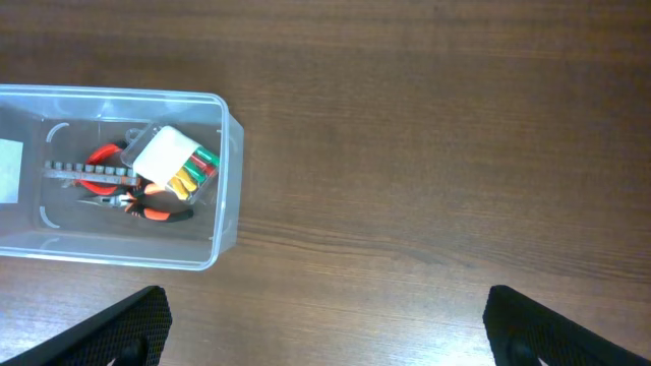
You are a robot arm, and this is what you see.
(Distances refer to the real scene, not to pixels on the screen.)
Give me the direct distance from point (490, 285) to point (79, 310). As the crow flies, point (490, 285) to point (79, 310) is 547 millimetres.
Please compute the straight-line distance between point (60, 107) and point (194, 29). Point (194, 29) lies at a distance from point (60, 107) of about 198 millimetres.
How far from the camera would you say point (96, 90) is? The estimated depth of point (96, 90) from the camera is 358 millimetres.
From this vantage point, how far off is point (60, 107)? Point (60, 107) appears at a camera distance of 409 millimetres.
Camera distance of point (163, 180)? Along the camera's viewing axis, point (163, 180) is 402 millimetres out.
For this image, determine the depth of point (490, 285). The depth at point (490, 285) is 413 millimetres.
